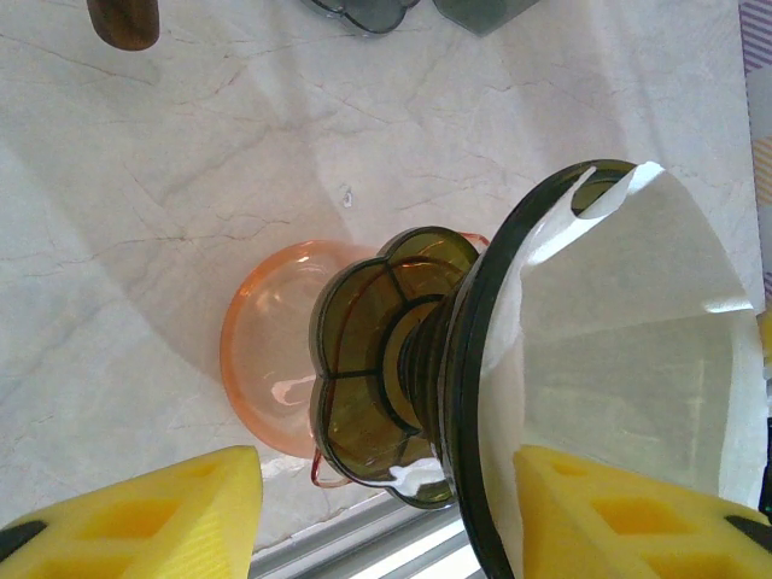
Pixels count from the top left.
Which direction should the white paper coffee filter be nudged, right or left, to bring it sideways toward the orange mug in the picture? left
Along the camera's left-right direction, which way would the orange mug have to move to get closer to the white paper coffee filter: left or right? right
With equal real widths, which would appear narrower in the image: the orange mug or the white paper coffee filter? the orange mug
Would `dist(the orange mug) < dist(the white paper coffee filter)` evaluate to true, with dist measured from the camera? no
